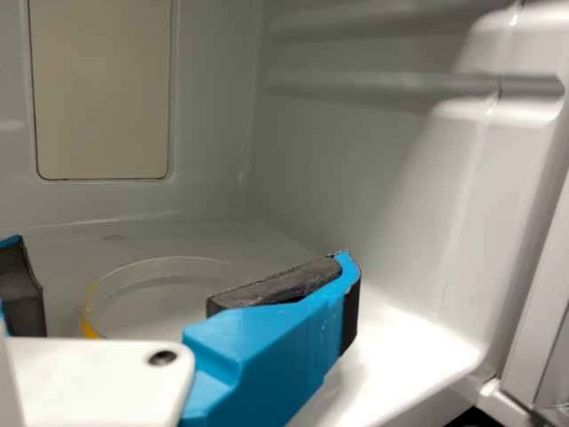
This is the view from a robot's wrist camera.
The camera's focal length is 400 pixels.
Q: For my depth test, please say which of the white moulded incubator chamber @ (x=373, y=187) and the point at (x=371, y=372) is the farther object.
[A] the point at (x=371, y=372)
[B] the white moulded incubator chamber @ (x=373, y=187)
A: B
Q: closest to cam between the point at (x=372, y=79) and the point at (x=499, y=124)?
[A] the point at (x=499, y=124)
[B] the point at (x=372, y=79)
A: A
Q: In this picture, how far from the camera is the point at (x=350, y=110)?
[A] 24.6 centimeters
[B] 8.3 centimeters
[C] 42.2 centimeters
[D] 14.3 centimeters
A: A
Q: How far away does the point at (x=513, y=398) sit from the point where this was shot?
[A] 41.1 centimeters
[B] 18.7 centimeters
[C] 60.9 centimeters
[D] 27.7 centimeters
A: B
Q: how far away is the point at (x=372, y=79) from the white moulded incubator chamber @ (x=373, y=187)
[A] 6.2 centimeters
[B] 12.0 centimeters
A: A
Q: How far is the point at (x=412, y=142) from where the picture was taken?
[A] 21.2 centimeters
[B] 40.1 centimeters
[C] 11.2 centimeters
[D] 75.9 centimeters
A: A
